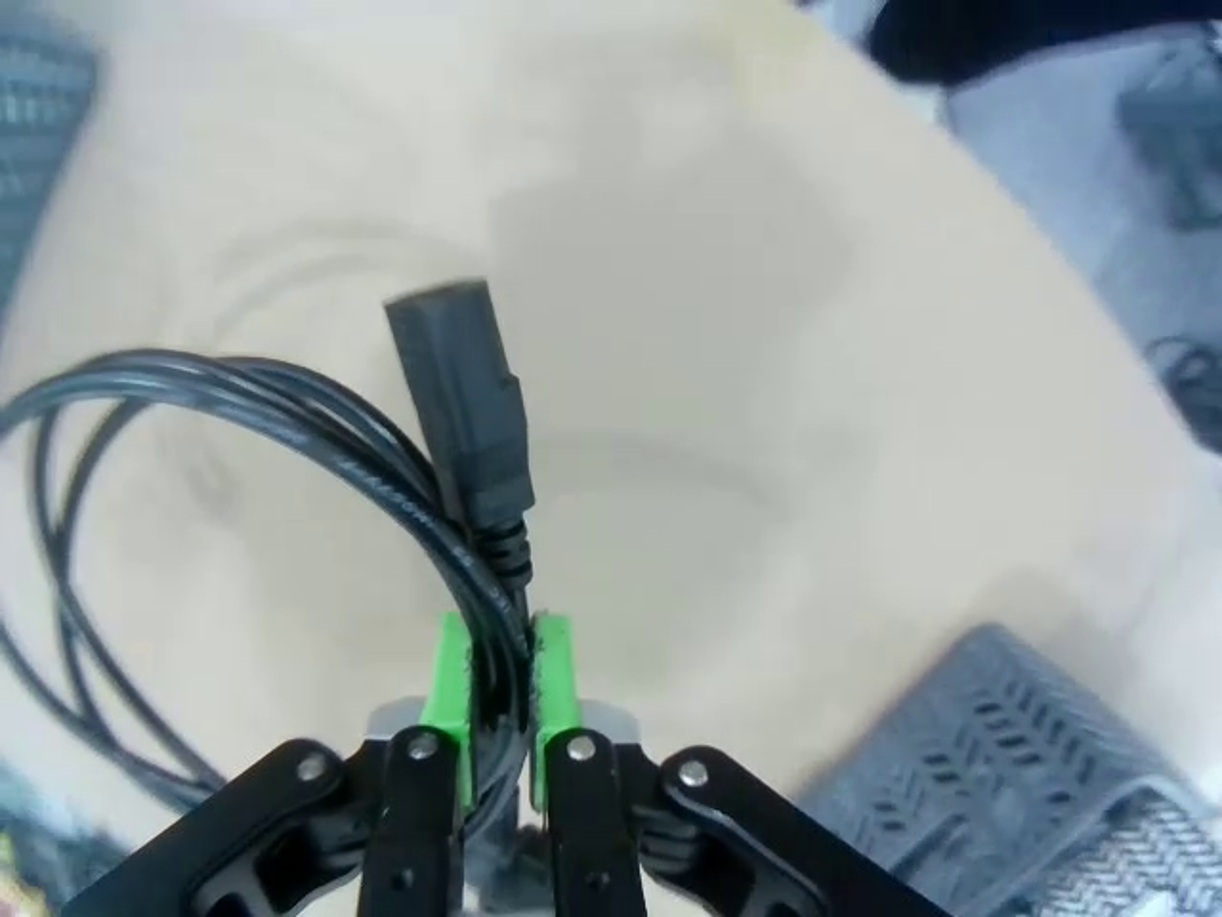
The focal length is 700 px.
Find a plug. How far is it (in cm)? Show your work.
Pixel: (459, 411)
Edge pixels: (435, 464), (528, 436)
Apparent size = sqrt((528 - 435)^2 + (464 - 436)^2) = 97 px
True size: about 1.7 cm
Distance from the camera = focal length * true size / apparent size = 700 * 1.7 / 97 = 12.3 cm
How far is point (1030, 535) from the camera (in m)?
0.28
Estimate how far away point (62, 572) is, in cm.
26.9
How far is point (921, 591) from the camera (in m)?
0.29
